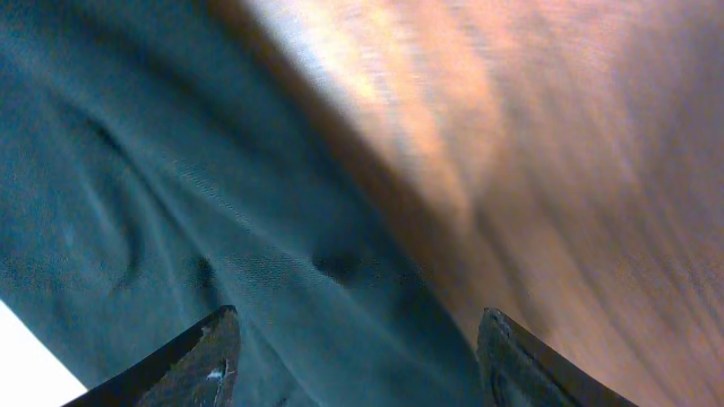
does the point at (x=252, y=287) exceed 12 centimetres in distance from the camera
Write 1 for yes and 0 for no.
1
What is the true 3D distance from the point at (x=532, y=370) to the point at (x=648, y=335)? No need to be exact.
14 centimetres
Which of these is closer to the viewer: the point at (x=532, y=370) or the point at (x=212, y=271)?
The point at (x=532, y=370)
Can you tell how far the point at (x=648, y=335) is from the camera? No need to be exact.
16 centimetres
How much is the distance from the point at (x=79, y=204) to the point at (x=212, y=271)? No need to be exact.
7 centimetres
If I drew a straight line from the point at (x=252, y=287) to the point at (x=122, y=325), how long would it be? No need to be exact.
8 centimetres
